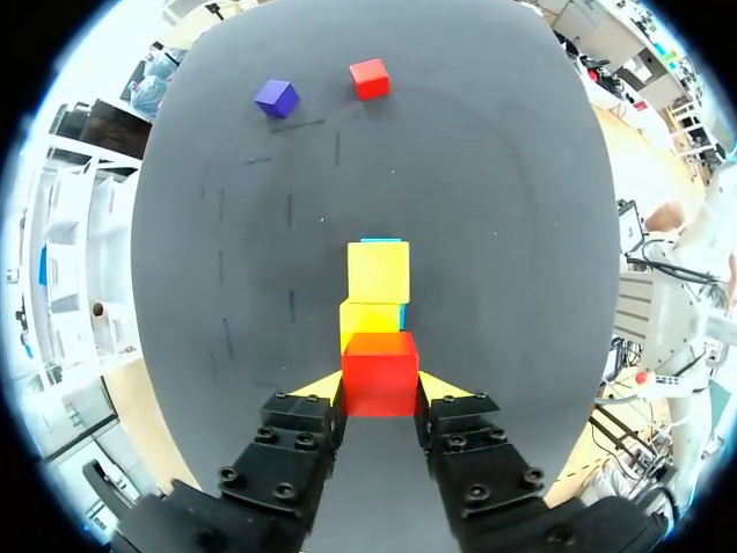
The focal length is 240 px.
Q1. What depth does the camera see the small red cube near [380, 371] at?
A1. 9.4 cm

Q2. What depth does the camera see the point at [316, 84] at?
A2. 20.3 cm

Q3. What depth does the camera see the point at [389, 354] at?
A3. 9.5 cm

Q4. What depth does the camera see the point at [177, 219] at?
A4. 22.8 cm

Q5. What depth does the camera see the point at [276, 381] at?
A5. 22.5 cm

